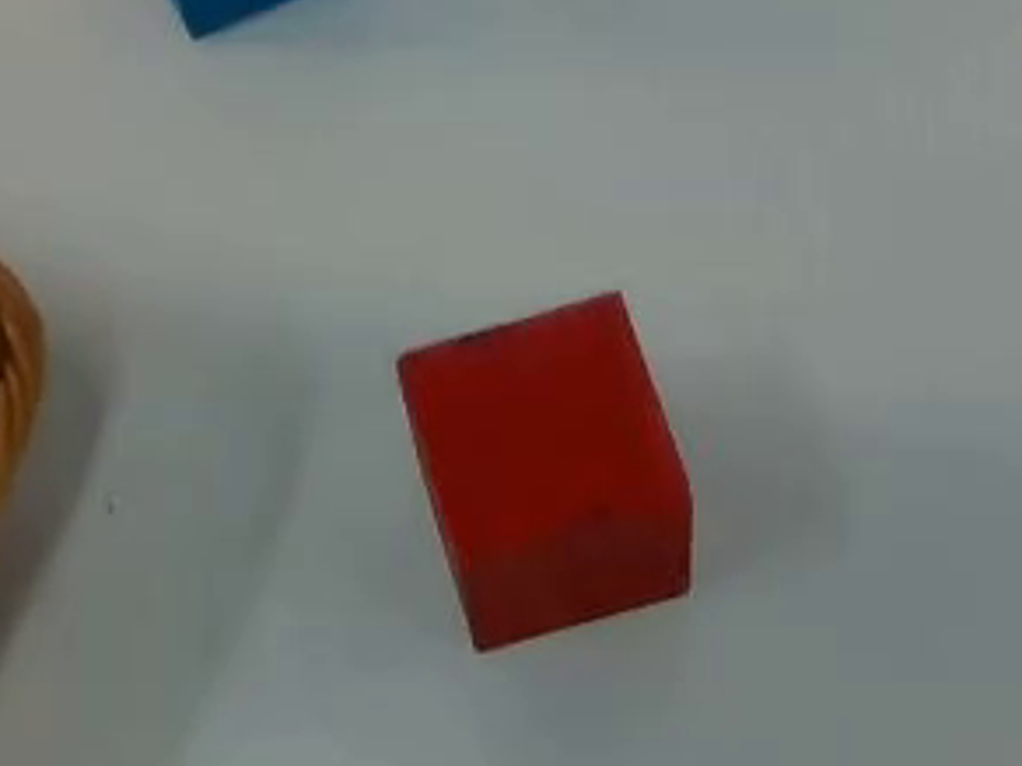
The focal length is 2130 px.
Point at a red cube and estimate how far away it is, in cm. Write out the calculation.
Pixel: (544, 435)
Edge pixels: (511, 326), (596, 618)
Size in the image = sqrt((596 - 511)^2 + (618 - 326)^2) = 304 px
Real size ≈ 6.4 cm
Depth = focal length * real size / size in the image = 2130 * 6.4 / 304 = 44.8 cm
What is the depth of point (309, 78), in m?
0.521
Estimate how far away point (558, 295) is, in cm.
49.1
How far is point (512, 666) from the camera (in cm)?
45.5
